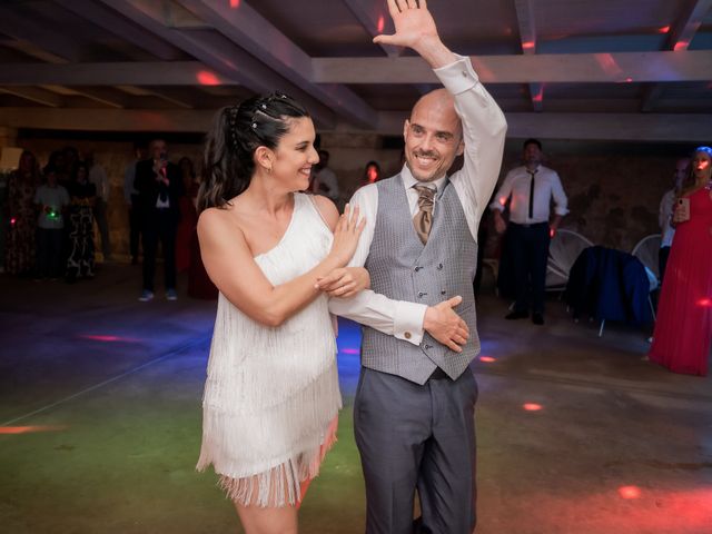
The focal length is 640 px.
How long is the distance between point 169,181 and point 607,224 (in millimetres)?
6192

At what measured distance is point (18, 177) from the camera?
24.4 feet

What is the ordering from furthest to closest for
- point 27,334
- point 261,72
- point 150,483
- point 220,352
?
point 261,72 > point 27,334 > point 150,483 > point 220,352

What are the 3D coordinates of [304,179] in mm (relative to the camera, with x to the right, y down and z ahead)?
(-119, -201, 1483)

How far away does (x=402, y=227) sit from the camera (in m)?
1.51

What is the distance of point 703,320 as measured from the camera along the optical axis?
14.1 ft

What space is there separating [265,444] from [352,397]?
7.49 ft

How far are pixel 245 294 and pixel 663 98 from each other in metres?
7.57

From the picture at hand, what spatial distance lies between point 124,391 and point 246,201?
252cm

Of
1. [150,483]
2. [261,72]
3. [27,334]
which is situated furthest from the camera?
[261,72]

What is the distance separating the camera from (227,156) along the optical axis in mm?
1519

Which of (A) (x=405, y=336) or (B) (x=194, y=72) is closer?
(A) (x=405, y=336)

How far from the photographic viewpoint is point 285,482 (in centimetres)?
146

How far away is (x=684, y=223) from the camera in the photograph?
4367 mm

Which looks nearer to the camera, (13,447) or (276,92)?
(276,92)

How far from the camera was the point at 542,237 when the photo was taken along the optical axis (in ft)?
19.1

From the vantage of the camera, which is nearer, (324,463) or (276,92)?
(276,92)

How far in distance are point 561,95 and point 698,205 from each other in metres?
3.92

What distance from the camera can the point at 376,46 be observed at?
20.1ft

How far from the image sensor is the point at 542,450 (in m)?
3.00

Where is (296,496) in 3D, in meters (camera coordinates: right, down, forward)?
(-0.14, 0.53, 1.48)

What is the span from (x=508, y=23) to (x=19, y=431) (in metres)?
4.50

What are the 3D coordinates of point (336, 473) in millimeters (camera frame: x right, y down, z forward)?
(-82, 867, 2701)
